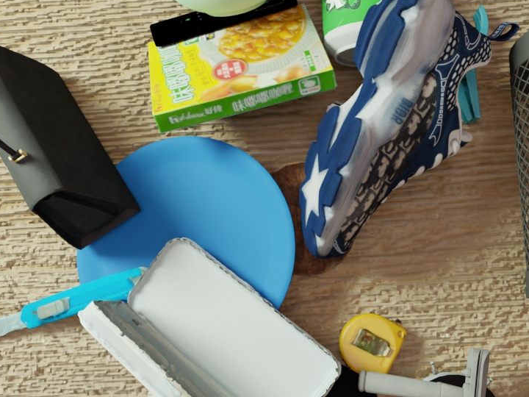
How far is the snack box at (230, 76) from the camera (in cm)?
65.2
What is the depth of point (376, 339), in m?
0.65
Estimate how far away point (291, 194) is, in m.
0.66
